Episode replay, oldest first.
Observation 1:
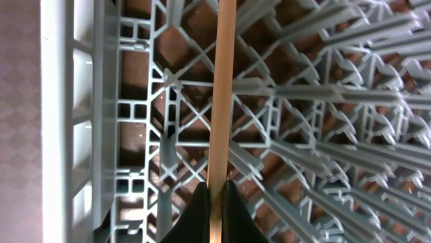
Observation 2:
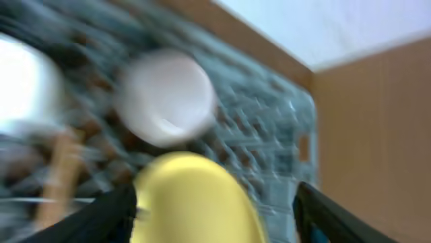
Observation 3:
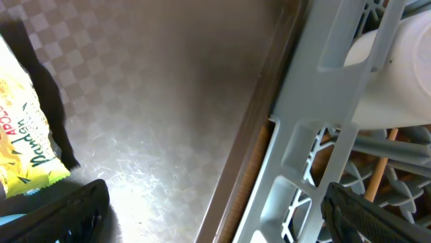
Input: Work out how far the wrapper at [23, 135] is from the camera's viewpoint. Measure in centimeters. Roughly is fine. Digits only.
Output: 17
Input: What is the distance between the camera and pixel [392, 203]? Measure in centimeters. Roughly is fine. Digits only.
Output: 19
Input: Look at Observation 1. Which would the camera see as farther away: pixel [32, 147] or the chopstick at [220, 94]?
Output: pixel [32, 147]
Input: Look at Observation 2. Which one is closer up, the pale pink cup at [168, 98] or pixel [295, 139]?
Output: pale pink cup at [168, 98]
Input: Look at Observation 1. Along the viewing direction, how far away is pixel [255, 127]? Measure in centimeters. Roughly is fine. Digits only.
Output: 22
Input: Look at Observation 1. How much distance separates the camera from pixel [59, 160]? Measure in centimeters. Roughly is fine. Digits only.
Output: 11
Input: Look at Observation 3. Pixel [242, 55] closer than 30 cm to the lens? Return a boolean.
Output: True
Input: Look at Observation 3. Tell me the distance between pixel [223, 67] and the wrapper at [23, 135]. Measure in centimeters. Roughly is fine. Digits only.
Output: 17
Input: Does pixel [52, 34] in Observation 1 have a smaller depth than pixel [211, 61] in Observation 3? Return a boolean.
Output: True
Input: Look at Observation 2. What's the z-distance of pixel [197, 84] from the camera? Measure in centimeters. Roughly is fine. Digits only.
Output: 26
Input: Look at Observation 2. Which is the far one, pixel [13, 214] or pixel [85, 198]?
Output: pixel [85, 198]
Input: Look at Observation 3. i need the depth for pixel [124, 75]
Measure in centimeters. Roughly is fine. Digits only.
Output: 19
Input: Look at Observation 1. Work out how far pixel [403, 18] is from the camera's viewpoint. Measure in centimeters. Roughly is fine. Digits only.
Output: 15
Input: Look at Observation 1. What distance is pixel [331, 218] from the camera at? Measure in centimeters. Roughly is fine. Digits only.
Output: 25
